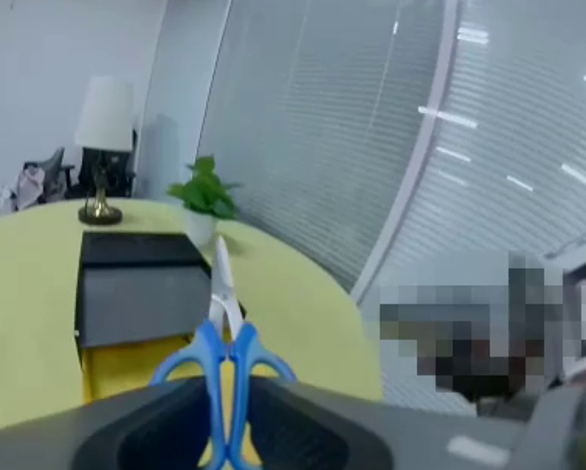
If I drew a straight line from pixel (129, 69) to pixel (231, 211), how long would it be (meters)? 2.264m.
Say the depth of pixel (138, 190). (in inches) 75.3in.
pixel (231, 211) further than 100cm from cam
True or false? False.
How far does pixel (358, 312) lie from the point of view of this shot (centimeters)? 59.4cm.
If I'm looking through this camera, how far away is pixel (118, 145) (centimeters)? 46.2cm.
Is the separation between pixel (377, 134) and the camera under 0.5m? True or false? False.
